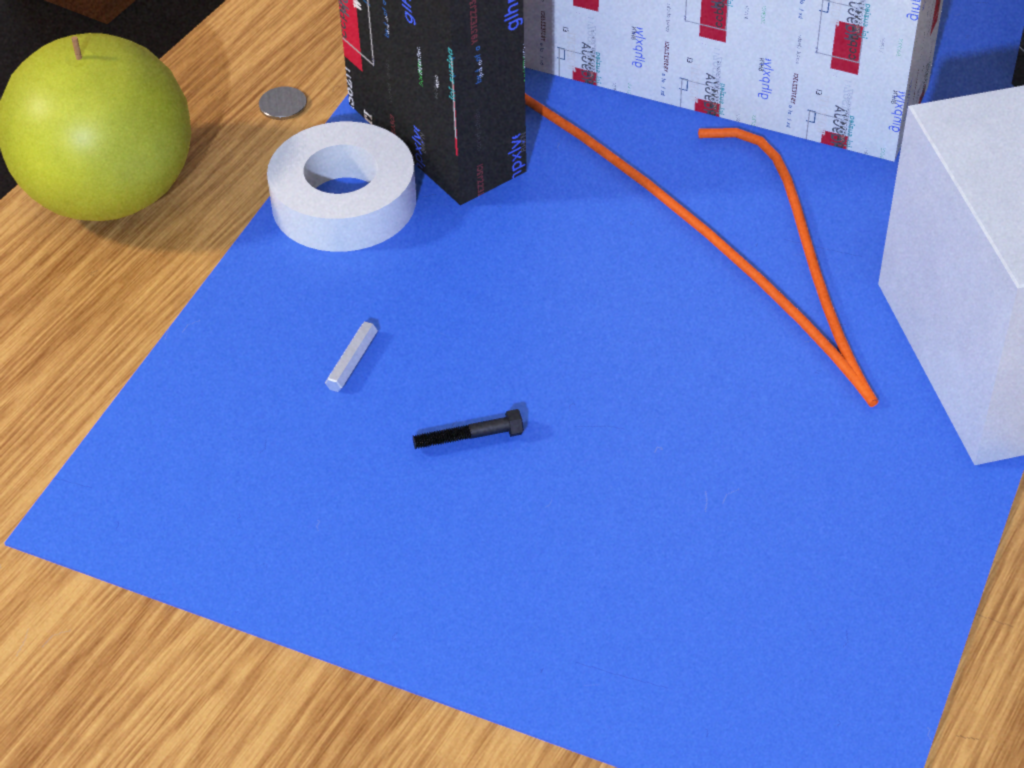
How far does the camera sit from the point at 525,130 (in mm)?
840

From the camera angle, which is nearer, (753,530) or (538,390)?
(753,530)

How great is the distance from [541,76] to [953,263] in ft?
0.841

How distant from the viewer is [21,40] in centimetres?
242.0

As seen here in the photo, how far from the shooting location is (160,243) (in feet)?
2.737

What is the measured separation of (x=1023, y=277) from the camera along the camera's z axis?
2.202ft

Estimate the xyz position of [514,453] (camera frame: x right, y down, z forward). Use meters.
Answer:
(0.001, 0.027, 0.748)

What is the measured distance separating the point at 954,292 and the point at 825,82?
0.507 feet

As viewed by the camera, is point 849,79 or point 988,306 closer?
point 988,306

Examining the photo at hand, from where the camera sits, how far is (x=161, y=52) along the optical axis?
2398mm

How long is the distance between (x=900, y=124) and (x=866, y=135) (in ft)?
0.058

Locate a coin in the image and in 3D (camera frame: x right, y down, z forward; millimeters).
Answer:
(282,103), at (-106, -129, 893)

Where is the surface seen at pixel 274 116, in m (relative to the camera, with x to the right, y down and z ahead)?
(-0.109, -0.122, 0.887)

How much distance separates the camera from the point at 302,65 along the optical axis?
91.5cm

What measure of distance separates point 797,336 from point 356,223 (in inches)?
7.48

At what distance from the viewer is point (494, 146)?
83.3cm

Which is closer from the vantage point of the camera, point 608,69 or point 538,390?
point 538,390

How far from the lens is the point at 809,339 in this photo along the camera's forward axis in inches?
30.95
